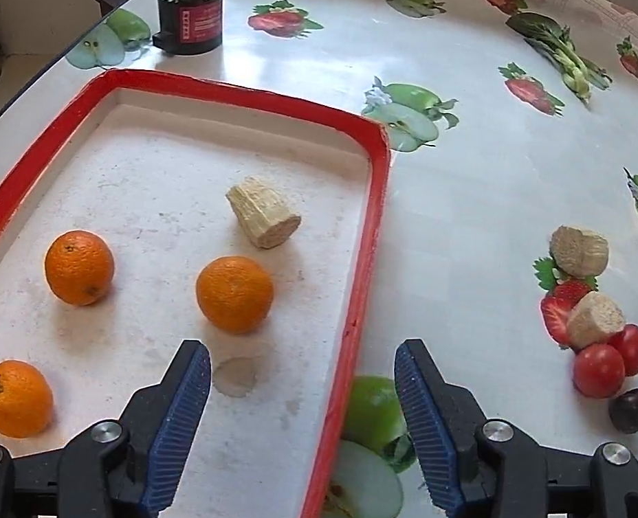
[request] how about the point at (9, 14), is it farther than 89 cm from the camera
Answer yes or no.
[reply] yes
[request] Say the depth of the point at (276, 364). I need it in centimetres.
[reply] 19.5
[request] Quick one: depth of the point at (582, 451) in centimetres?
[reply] 18.8
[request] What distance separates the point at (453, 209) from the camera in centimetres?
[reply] 26.9
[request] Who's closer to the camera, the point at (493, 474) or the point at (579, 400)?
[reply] point at (493, 474)
